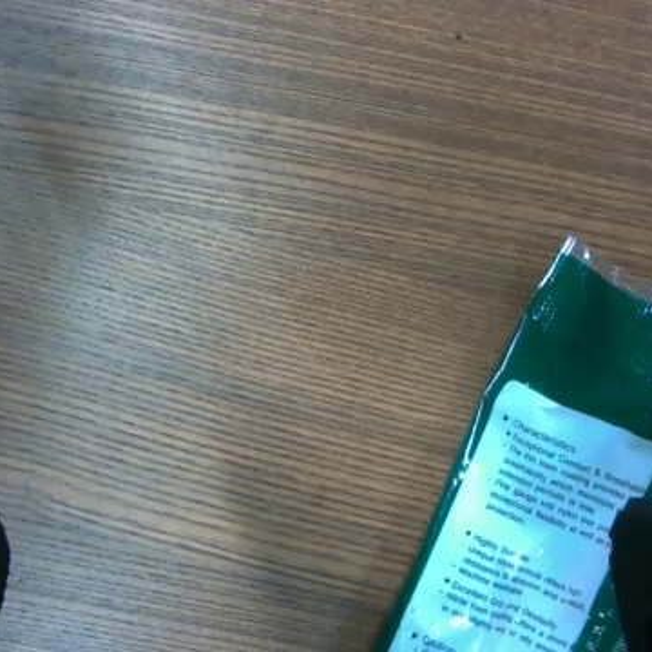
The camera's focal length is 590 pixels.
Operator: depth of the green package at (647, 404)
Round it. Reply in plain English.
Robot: The picture puts the green package at (647, 404) at a depth of 7 inches.
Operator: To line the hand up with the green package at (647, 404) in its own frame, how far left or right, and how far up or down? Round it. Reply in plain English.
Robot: In the gripper's own frame, pointing the fingers straight at the green package at (647, 404) calls for a shift of 4 inches right and 1 inch down.
